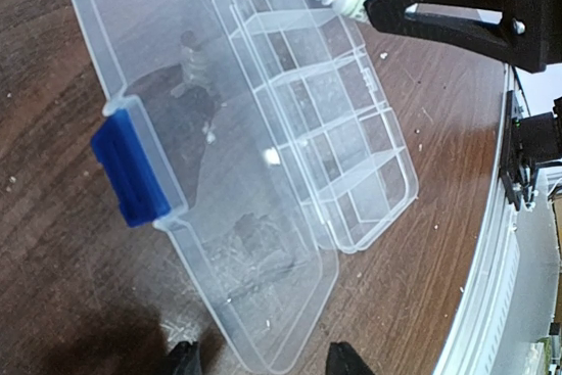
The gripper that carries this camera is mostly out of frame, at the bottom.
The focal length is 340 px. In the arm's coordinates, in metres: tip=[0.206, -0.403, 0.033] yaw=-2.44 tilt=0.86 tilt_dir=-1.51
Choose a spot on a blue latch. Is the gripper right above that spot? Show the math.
Blue latch: pixel (119, 150)
Where the gripper would land: (224, 342)
Gap right in the image ≈ -0.046 m
Gap up in the image ≈ 0.052 m
Image right, in the arm's axes = (cos(yaw), sin(yaw)) = (cos(-2.44), sin(-2.44)) = (-0.764, -0.645)
Image up, in the arm's axes = (-sin(yaw), cos(yaw)) = (0.645, -0.764)
Move = gap right × image right + gap up × image up = -0.046 × (-0.764, -0.645) + 0.052 × (0.645, -0.764) = (0.069, -0.010) m
Goal = tip + move = (0.206, -0.403) + (0.069, -0.010) = (0.275, -0.413) m
Distance to move = √(0.069² + (-0.010)²) = 0.070 m
Lined up (within 0.02 m)? 0.070 ≥ 0.02, so no
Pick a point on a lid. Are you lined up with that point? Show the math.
Lid: pixel (212, 150)
Where the gripper would land: (224, 342)
Gap right in the image ≈ -0.009 m
Gap up in the image ≈ 0.067 m
Image right, in the arm's axes = (cos(yaw), sin(yaw)) = (cos(-2.44), sin(-2.44)) = (-0.764, -0.645)
Image up, in the arm's axes = (-sin(yaw), cos(yaw)) = (0.645, -0.764)
Move = gap right × image right + gap up × image up = -0.009 × (-0.764, -0.645) + 0.067 × (0.645, -0.764) = (0.050, -0.045) m
Goal = tip + move = (0.206, -0.403) + (0.050, -0.045) = (0.256, -0.448) m
Distance to move = √(0.050² + (-0.045)²) = 0.067 m
Lined up (within 0.02 m)? 0.067 ≥ 0.02, so no
